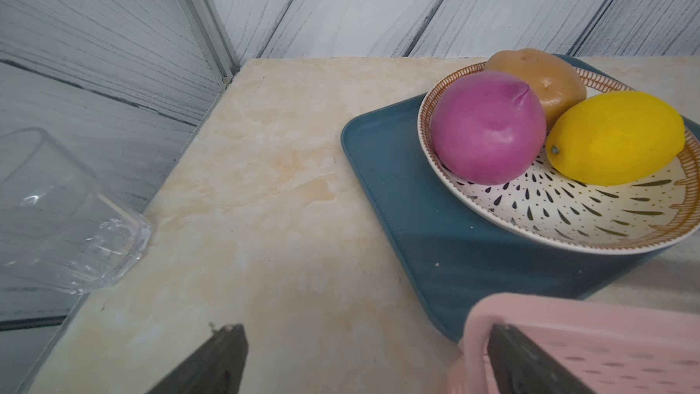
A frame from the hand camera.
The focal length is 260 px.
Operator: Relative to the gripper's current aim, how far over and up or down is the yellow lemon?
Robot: 0.173 m right and 0.031 m up.
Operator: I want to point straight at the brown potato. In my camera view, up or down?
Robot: Up.
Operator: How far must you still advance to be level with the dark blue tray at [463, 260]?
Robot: ~0.078 m.
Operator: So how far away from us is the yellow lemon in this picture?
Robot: ~0.173 m.
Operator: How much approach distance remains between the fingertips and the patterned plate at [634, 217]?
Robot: ~0.088 m.
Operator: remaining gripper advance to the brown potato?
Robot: ~0.156 m.
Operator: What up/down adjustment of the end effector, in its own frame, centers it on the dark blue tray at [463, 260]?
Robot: 0.046 m down.
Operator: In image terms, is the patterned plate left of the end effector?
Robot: No.
